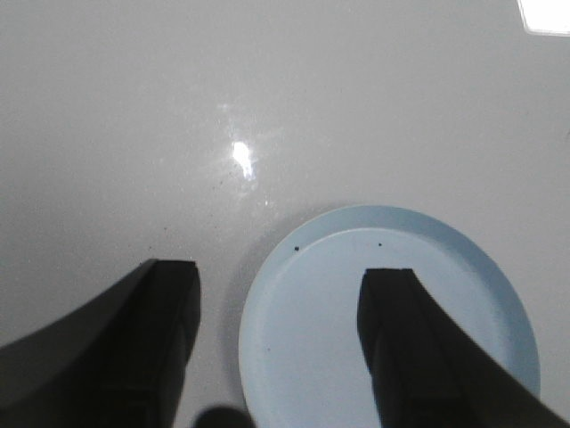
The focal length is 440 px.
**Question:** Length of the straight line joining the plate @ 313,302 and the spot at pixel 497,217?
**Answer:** Best guess: 6.0 inches.

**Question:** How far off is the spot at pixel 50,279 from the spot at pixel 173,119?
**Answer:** 5.6 inches or so.

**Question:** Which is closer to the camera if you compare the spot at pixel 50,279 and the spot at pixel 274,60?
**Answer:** That would be the spot at pixel 50,279.

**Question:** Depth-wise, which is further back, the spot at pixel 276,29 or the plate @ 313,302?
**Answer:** It's the spot at pixel 276,29.

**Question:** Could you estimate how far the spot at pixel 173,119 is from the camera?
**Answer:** Roughly 13.6 inches from the viewpoint.

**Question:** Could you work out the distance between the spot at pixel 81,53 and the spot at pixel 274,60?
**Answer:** About 6.3 inches apart.

